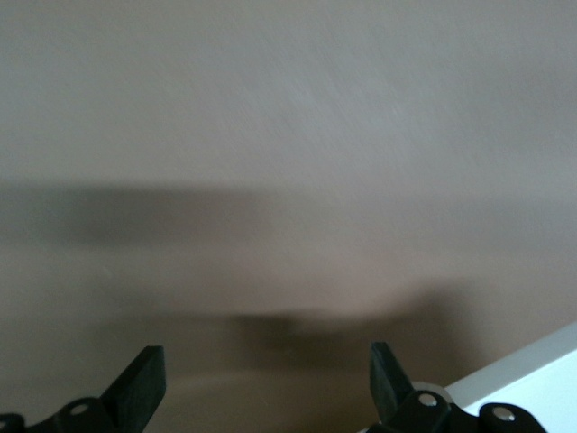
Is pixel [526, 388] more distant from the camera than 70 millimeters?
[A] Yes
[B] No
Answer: A
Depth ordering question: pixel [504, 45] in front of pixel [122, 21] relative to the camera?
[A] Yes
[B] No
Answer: B
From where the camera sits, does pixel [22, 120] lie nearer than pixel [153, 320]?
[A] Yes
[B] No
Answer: A
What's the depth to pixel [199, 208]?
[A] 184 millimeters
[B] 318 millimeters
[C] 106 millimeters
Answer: A
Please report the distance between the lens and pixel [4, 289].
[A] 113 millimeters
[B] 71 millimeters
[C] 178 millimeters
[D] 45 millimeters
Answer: C
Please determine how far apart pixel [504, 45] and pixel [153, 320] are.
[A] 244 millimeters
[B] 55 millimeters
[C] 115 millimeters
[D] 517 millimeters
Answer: A
